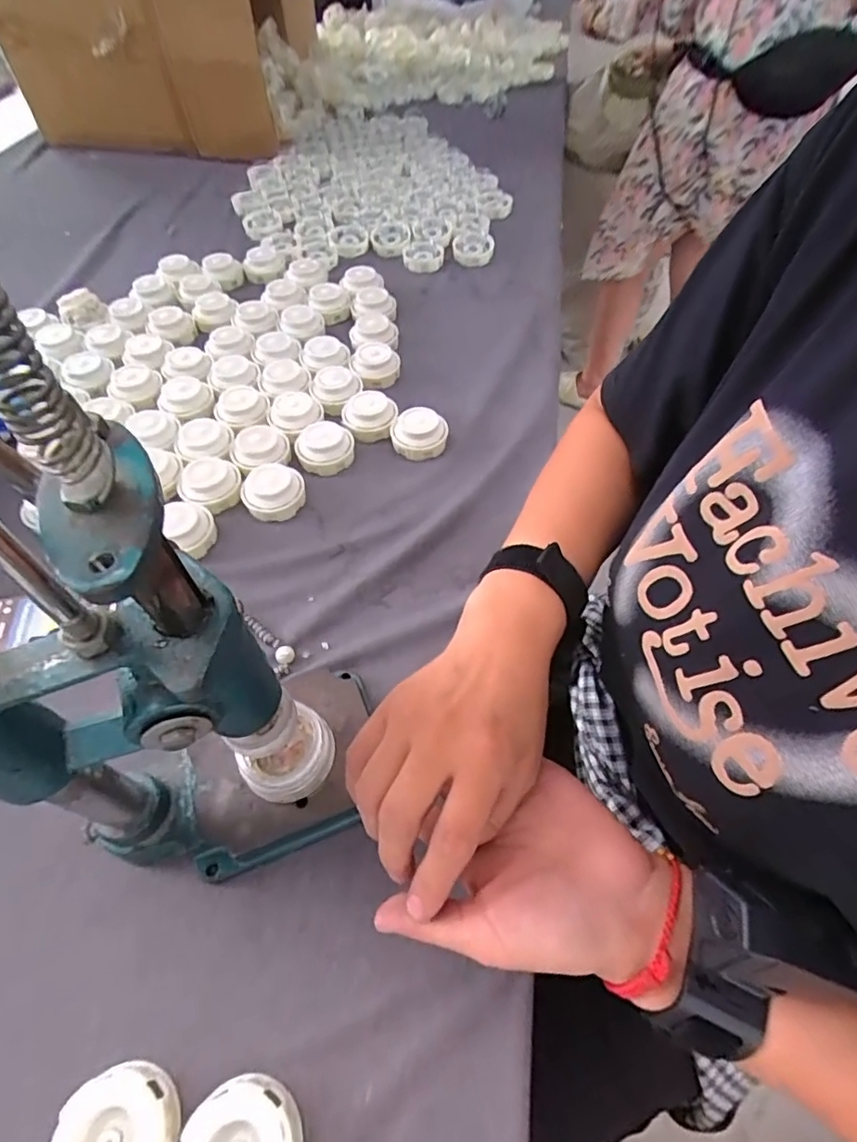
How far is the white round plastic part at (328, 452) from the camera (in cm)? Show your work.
Edges: (294, 448), (355, 448)
Real span ≈ 6.7 cm
Span in the image = 355 - 294 = 61 px
Focal length ≈ 550 px
Depth = focal length * real span / span in the image = 550 * 6.7 / 61 = 60.4 cm
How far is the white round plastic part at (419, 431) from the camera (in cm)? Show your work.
Edges: (389, 434), (449, 434)
Real span ≈ 6.6 cm
Span in the image = 449 - 389 = 60 px
Depth = focal length * real span / span in the image = 550 * 6.6 / 60 = 60.5 cm
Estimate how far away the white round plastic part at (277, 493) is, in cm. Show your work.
Edges: (240, 492), (306, 492)
Real span ≈ 6.8 cm
Span in the image = 306 - 240 = 66 px
Depth = focal length * real span / span in the image = 550 * 6.8 / 66 = 56.7 cm
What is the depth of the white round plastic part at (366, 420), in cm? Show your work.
Edges: (341, 413), (398, 413)
Real span ≈ 6.6 cm
Span in the image = 398 - 341 = 57 px
Depth = focal length * real span / span in the image = 550 * 6.6 / 57 = 63.7 cm
